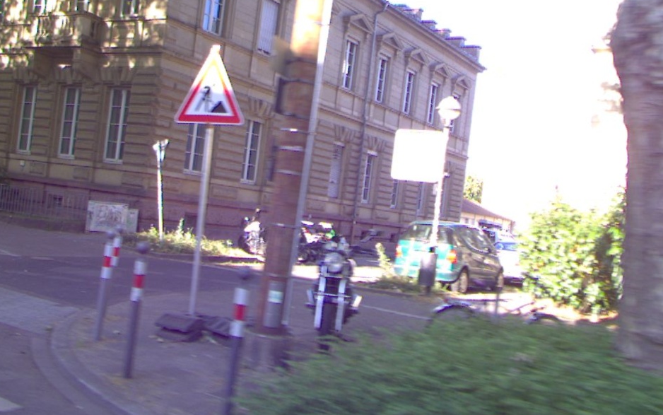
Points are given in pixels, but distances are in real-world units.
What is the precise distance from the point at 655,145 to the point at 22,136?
76.5 feet

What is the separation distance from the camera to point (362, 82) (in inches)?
1175

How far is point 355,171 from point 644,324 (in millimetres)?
25409

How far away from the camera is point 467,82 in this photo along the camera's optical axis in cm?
3825

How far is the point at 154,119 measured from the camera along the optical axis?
67.1ft

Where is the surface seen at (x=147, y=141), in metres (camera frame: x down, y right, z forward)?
(-1.87, -5.44, 20.42)

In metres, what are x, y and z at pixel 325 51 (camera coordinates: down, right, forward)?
(-1.37, -0.06, 6.37)

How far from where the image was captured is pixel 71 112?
914 inches

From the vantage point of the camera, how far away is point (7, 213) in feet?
67.6

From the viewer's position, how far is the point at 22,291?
9184 millimetres

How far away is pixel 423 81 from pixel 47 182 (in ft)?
62.7

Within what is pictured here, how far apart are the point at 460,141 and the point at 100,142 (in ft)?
73.8

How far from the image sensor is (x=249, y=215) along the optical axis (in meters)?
24.5

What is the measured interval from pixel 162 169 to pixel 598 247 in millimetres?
13252

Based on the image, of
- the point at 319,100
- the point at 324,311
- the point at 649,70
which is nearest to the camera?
the point at 649,70

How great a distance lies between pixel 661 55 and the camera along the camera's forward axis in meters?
4.32

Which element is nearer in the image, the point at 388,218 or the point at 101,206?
the point at 101,206

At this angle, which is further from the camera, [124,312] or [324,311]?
[124,312]

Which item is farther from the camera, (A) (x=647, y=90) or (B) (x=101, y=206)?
(B) (x=101, y=206)

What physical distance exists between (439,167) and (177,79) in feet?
34.6

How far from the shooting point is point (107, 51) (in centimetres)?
2134

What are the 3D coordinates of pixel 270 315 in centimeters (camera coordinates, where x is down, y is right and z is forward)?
(93, -55, 622)

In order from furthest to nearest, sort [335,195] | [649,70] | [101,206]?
1. [335,195]
2. [101,206]
3. [649,70]
